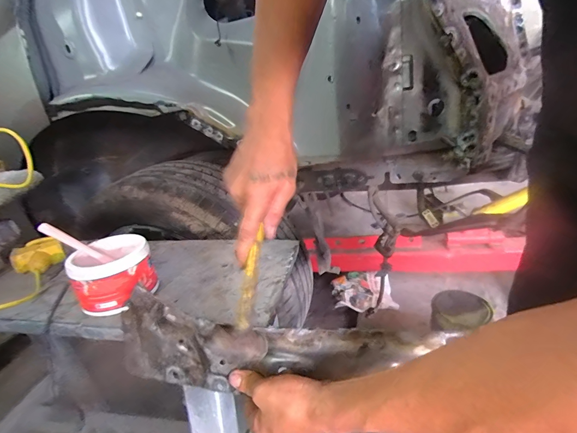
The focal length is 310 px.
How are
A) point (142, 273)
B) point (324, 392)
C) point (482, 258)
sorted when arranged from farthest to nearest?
point (482, 258)
point (142, 273)
point (324, 392)

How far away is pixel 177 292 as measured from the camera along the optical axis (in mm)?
469

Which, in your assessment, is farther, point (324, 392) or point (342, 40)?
point (342, 40)

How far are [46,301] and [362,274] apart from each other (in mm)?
1067

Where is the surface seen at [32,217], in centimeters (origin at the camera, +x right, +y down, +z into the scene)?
(-84.4, 0.4, 103.1)

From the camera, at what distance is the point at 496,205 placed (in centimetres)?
110.5

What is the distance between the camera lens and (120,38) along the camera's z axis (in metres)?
0.767

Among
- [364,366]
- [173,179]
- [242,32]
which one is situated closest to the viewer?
[364,366]

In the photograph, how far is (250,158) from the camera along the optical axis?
1.152 feet

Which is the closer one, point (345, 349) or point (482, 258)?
point (345, 349)

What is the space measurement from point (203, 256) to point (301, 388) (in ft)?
1.040

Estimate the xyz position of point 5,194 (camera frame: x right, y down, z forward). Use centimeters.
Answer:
(-48.4, -3.8, 53.5)

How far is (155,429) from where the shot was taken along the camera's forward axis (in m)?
0.683

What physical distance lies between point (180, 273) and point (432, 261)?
1038 mm

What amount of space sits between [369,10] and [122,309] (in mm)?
633

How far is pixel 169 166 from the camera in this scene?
2.844ft

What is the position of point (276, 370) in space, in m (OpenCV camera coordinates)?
(-0.014, 0.177, 0.359)

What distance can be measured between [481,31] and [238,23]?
17.95 inches

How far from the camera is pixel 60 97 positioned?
0.667m

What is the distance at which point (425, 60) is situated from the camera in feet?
1.842

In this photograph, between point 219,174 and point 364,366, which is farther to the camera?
point 219,174

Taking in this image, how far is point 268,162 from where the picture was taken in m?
0.345

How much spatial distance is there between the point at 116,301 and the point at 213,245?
0.664 ft
